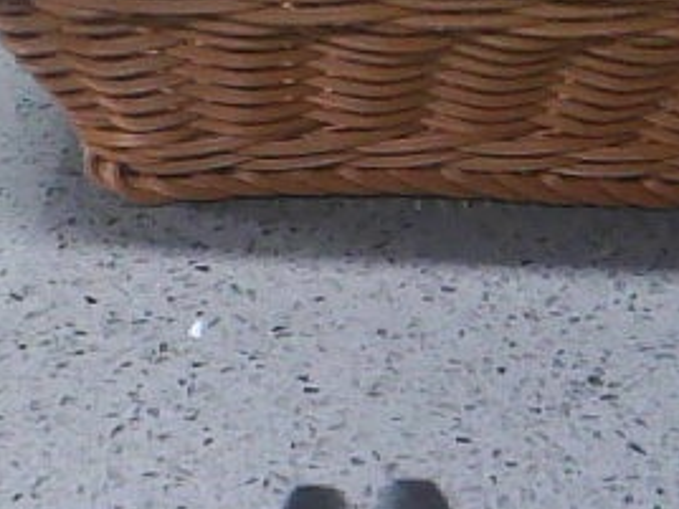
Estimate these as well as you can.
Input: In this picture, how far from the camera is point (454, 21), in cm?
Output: 20.2 cm
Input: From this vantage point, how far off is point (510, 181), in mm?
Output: 245 mm
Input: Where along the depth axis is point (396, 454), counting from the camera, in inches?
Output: 7.5 in
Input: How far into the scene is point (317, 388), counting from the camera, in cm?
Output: 20.4 cm
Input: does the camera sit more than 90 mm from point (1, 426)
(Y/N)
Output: Y
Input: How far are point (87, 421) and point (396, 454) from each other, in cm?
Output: 4.9 cm
